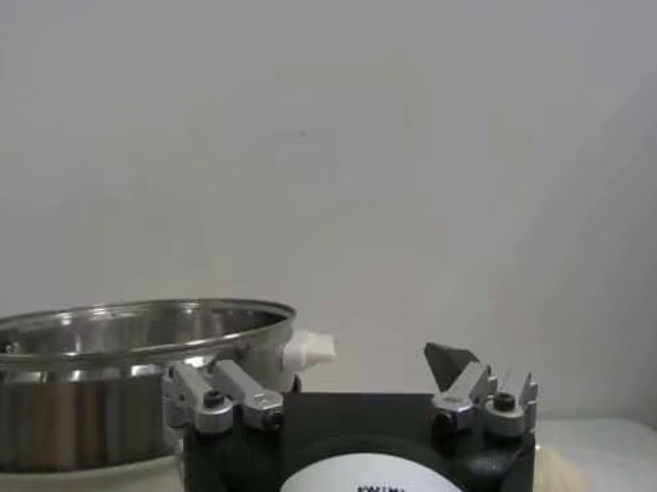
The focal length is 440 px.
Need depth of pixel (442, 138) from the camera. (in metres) 0.691 m, roughly.
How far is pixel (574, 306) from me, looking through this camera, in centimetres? 69.4 cm or so.
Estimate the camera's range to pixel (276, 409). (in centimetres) Approximately 14.6 cm.
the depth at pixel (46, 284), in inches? Approximately 26.6 in.
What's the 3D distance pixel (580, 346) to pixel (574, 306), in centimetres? About 6.5 cm apart.
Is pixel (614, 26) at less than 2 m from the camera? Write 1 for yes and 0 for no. 1
